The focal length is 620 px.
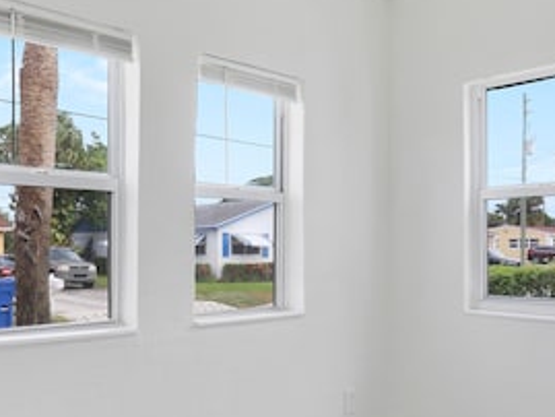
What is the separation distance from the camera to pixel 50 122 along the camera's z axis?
7.67 feet

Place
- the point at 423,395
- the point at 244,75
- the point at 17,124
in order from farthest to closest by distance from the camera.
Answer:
the point at 423,395
the point at 244,75
the point at 17,124

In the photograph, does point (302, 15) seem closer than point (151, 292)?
No

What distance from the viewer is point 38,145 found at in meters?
2.28

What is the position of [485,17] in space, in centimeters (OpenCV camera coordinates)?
(107, -99, 352)

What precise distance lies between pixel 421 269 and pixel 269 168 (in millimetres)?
1110

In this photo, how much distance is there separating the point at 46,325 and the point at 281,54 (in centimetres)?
174

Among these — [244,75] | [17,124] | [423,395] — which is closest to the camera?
[17,124]

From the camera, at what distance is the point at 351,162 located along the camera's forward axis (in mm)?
3561

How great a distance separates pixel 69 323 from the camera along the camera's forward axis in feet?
7.72

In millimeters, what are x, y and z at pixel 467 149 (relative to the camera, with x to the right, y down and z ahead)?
(1009, -306, 3562)

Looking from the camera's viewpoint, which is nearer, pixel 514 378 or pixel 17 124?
pixel 17 124

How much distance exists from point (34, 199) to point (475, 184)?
2383 millimetres

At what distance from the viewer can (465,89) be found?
3.59m

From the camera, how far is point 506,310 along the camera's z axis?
11.2 ft

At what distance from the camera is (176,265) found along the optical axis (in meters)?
2.60

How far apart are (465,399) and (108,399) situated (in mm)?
2037

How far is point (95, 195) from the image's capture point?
2459 millimetres

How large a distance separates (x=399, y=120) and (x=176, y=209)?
5.68 feet

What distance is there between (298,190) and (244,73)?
2.14 ft

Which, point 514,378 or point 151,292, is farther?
point 514,378

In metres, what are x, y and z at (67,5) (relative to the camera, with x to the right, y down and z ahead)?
(-0.79, -0.75, 2.30)

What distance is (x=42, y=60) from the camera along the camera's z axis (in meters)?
2.33
